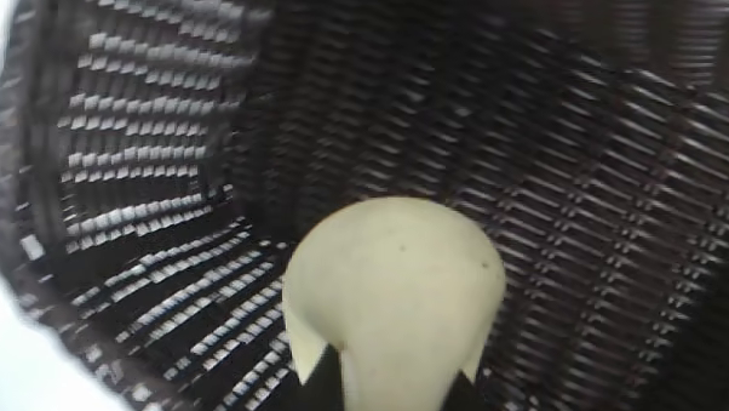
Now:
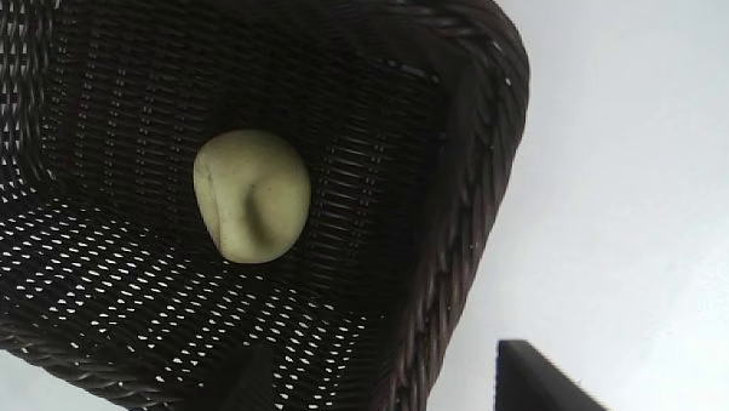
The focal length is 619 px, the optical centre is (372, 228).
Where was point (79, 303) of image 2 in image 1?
[271, 381]
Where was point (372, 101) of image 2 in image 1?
[711, 161]
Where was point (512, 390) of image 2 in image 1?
on the gripper
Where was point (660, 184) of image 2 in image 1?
out of view
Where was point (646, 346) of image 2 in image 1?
out of view
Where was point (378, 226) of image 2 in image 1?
[686, 336]
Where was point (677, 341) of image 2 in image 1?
out of view
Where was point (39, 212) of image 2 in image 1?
[215, 240]
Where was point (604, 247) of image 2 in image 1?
out of view
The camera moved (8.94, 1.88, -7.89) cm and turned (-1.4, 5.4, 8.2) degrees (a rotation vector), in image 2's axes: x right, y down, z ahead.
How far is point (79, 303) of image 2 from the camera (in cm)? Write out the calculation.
Same point in image 1: (271, 381)
Lens distortion: small
With the camera's turn undone = (271, 381) rotated by (1.4, -5.4, -8.2) degrees = (233, 385)
Disparity in x = 233 − 79 = 154 px
Pixels from centre = 233 − 372 = -139 px
Depth = (focal length × move right − pixels from centre × move ahead) ÷ disparity = (619 × 8.94 − (-139) × (-7.89)) ÷ 154 = (5533.86 − 1096.71) ÷ 154 = 4437.15 ÷ 154 = 28.8 cm
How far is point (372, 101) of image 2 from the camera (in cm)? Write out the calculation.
Same point in image 1: (711, 161)
Lens distortion: small
With the camera's turn undone = (711, 161) rotated by (1.4, -5.4, -8.2) degrees = (627, 107)
Disparity in x = 627 − 372 = 255 px
Pixels from centre = 627 − 372 = 255 px
Depth = (focal length × move right − pixels from centre × move ahead) ÷ disparity = (619 × 8.94 − 255 × (-7.89)) ÷ 255 = (5533.86 − (-2011.95)) ÷ 255 = 7545.81 ÷ 255 = 29.6 cm
